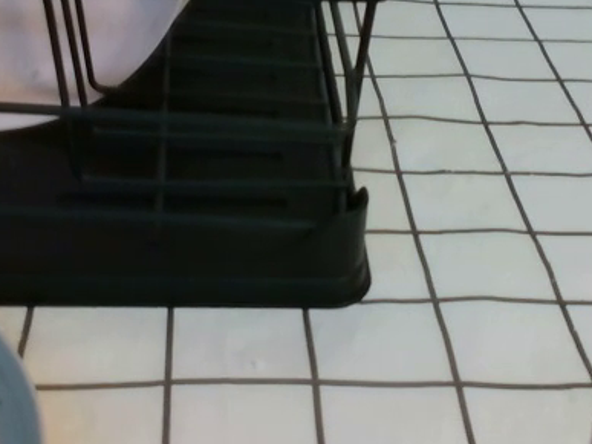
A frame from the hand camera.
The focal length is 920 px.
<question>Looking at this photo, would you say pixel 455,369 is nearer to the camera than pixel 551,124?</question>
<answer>yep</answer>
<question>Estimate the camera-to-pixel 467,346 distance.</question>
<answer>35.4 cm</answer>
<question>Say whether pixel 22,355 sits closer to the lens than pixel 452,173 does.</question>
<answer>yep</answer>
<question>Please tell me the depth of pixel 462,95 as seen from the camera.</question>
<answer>48.4 cm</answer>
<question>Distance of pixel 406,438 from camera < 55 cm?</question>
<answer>yep</answer>
